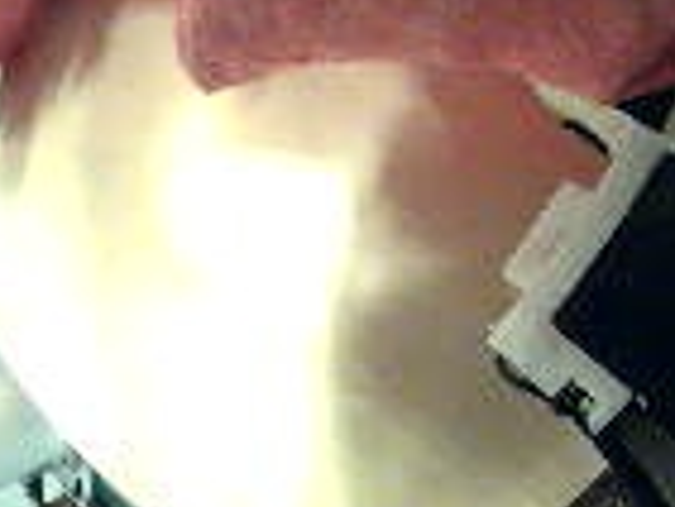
Q: Taking the surface at (347, 394) as the closer one, how much farther is the surface at (174, 370)?
A. 30 millimeters B. 62 millimeters
A: A
Q: Taking the surface at (351, 251) as the closer one, how much farther is the surface at (160, 131)?
A. 22 millimeters B. 34 millimeters
A: B
Q: Roughly how far is the surface at (232, 294) from the surface at (347, 394) in the actual scene?
A. 17 millimeters B. 37 millimeters C. 54 millimeters D. 25 millimeters
A: C
Q: the depth at the surface at (227, 399)?
A. 129 millimeters B. 73 millimeters
A: A
Q: Estimate depth: the surface at (260, 169).
A. 60 millimeters B. 257 millimeters C. 124 millimeters
A: C
Q: What is the distance between the camera and the surface at (232, 294)?
A. 198 millimeters B. 128 millimeters
A: B
Q: Could you work out the distance between the surface at (227, 399) and the surface at (174, 370)?
A. 29 millimeters B. 14 millimeters C. 3 millimeters D. 7 millimeters
A: A
